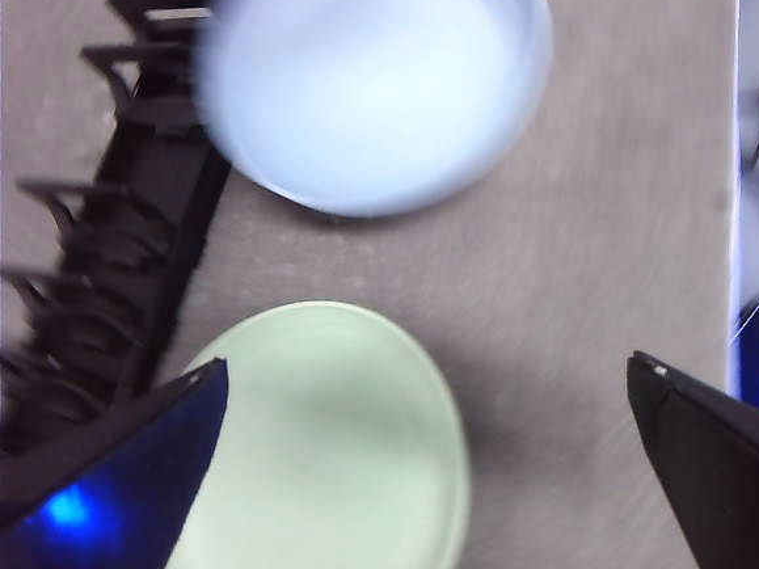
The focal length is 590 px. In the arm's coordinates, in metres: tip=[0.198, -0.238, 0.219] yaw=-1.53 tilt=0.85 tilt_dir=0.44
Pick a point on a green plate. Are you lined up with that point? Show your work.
Green plate: pixel (327, 446)
Going straight down, the gripper lands at: (595, 454)
Offset right in the image ≈ -0.154 m
Offset up in the image ≈ 0.009 m
Image right, in the arm's axes = (cos(yaw), sin(yaw)) = (cos(-1.53), sin(-1.53)) = (0.041, -0.999)
Image up, in the arm's axes = (-sin(yaw), cos(yaw)) = (0.999, 0.041)
Move = offset right * image right + offset up * image up = -0.154 * (0.041, -0.999) + 0.009 * (0.999, 0.041) = (0.003, 0.154) m
Target = tip + move = (0.198, -0.238) + (0.003, 0.154) = (0.201, -0.084) m
Distance to move = sqrt(0.003^2 + 0.154^2) = 0.154 m
Lined up (within 0.02 m)? 0.154 >= 0.02, so no
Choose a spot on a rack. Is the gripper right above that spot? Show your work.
Rack: pixel (112, 228)
Going straight down, the gripper lands at: (595, 454)
Offset right in the image ≈ -0.323 m
Offset up in the image ≈ 0.167 m
Image right, in the arm's axes = (cos(yaw), sin(yaw)) = (cos(-1.53), sin(-1.53)) = (0.041, -0.999)
Image up, in the arm's axes = (-sin(yaw), cos(yaw)) = (0.999, 0.041)
Move = offset right * image right + offset up * image up = -0.323 * (0.041, -0.999) + 0.167 * (0.999, 0.041) = (0.154, 0.330) m
Target = tip + move = (0.198, -0.238) + (0.154, 0.330) = (0.352, 0.092) m
Distance to move = sqrt(0.154^2 + 0.330^2) = 0.364 m
Lined up (within 0.02 m)? 0.364 >= 0.02, so no
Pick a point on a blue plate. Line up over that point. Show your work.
Blue plate: pixel (374, 70)
Going straight down, the gripper lands at: (595, 454)
Offset right in the image ≈ -0.123 m
Offset up in the image ≈ 0.270 m
Image right, in the arm's axes = (cos(yaw), sin(yaw)) = (cos(-1.53), sin(-1.53)) = (0.041, -0.999)
Image up, in the arm's axes = (-sin(yaw), cos(yaw)) = (0.999, 0.041)
Move = offset right * image right + offset up * image up = -0.123 * (0.041, -0.999) + 0.270 * (0.999, 0.041) = (0.265, 0.134) m
Target = tip + move = (0.198, -0.238) + (0.265, 0.134) = (0.463, -0.104) m
Distance to move = sqrt(0.265^2 + 0.134^2) = 0.297 m
Lined up before the move (within 0.02 m)? 0.297 >= 0.02, so no
